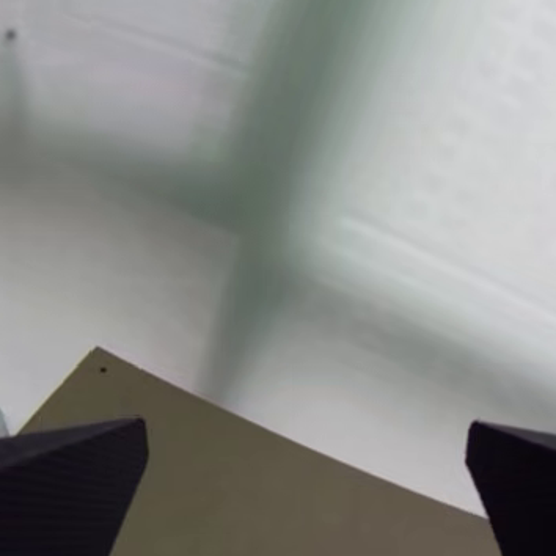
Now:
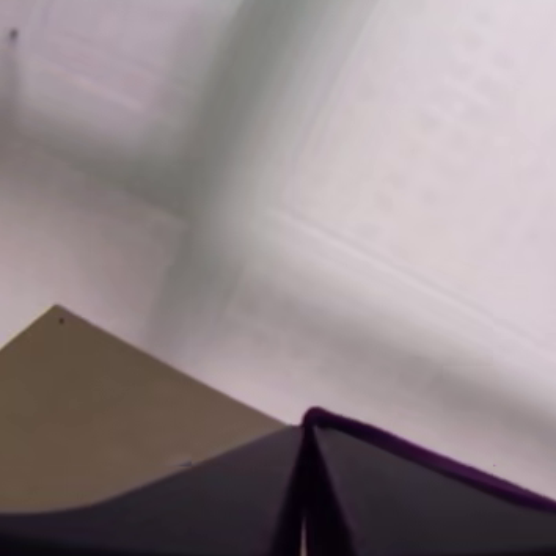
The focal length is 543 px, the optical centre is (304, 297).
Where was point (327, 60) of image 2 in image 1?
[402, 35]
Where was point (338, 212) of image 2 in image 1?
[425, 222]
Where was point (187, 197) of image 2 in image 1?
[241, 210]
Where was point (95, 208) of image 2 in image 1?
[132, 228]
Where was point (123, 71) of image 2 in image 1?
[147, 65]
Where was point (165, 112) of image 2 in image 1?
[204, 111]
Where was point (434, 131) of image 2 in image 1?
[538, 119]
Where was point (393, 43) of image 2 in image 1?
[483, 10]
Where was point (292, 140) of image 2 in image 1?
[365, 137]
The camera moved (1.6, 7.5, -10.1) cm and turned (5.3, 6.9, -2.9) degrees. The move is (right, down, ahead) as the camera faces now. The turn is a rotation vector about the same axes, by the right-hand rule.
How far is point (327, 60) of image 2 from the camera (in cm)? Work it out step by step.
Match in image 1: (402, 35)
Lens distortion: too large to triangulate
Depth by eye ≈ 53.2 cm
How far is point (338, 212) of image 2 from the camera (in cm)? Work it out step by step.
Match in image 1: (425, 222)
Lens distortion: small
Without the rotation = (425, 222) rotated by (-5.3, -6.9, 2.9) degrees = (359, 278)
Disparity in y = 278 - 212 = 66 px
Pixels from centre = 278 - 297 = -19 px
Depth = (focal length · move down - pixels from centre · move ahead) / disparity = (543 · 7.5 - (-19) · (-10.1)) / 66 = (4072.5 - 191.9) / 66 = 3880.6 / 66 = 58.8 cm
